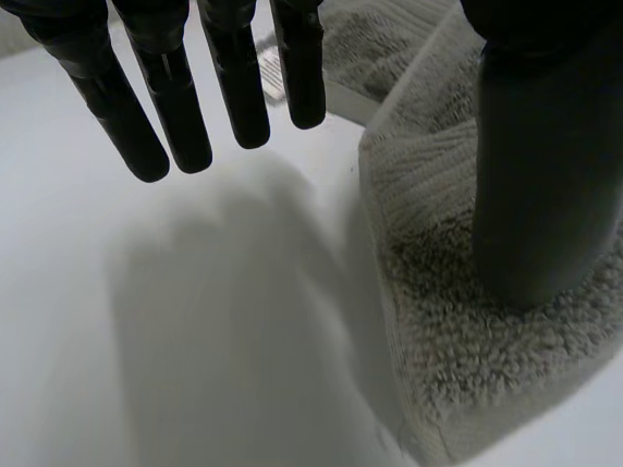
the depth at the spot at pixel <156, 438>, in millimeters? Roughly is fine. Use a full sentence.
In this image, the depth of the spot at pixel <156, 438> is roughly 175 mm.
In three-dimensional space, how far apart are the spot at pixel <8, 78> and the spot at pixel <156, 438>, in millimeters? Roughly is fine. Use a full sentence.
The distance of the spot at pixel <8, 78> from the spot at pixel <156, 438> is about 480 mm.
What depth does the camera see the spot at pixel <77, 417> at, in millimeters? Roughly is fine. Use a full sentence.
Along the camera's viewing axis, the spot at pixel <77, 417> is 185 mm out.
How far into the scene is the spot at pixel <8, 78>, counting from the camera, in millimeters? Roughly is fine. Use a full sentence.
The z-distance from the camera to the spot at pixel <8, 78> is 470 mm.
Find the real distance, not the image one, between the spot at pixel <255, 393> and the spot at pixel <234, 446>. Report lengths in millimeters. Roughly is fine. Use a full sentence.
The distance separating the spot at pixel <255, 393> and the spot at pixel <234, 446> is roughly 22 mm.
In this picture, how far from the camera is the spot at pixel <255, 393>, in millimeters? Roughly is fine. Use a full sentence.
The spot at pixel <255, 393> sits 182 mm from the camera.
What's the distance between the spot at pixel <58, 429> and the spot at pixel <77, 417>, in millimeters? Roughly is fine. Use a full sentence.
The segment joining the spot at pixel <58, 429> and the spot at pixel <77, 417> has a length of 9 mm.
